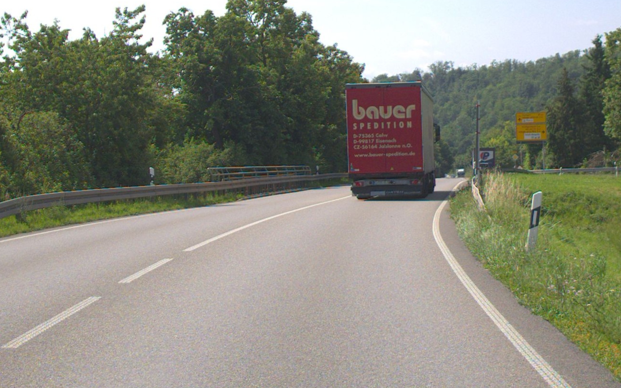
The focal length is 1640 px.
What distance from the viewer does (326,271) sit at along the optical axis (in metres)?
20.0

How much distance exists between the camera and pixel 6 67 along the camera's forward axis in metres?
57.9

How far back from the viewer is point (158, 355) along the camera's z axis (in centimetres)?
1178

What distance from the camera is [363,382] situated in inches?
416

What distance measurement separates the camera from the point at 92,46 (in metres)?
56.6

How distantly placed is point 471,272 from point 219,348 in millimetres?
8162

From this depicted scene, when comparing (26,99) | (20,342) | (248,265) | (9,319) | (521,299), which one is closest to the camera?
(20,342)

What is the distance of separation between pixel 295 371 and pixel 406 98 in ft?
143

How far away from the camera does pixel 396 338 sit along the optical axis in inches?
511

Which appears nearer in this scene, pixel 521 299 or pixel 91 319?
pixel 91 319

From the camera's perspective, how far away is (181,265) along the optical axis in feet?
67.7

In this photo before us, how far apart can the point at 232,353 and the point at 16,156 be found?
33524mm

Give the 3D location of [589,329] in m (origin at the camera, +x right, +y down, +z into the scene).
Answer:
(2.30, 1.11, 13.55)

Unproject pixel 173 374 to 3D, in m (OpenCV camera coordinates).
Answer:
(-0.90, 1.18, 10.83)

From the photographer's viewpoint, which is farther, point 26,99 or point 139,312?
point 26,99

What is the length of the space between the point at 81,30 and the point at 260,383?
48.6m

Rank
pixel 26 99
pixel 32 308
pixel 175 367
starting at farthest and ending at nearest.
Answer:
pixel 26 99, pixel 32 308, pixel 175 367

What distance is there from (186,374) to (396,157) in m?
43.7

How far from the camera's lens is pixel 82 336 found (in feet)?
42.6

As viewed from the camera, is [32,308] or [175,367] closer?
[175,367]

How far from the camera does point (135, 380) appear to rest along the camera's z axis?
1051 cm

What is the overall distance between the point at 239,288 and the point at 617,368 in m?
6.79

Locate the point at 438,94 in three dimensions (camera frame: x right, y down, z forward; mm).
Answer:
(4217, -3261, 53976)
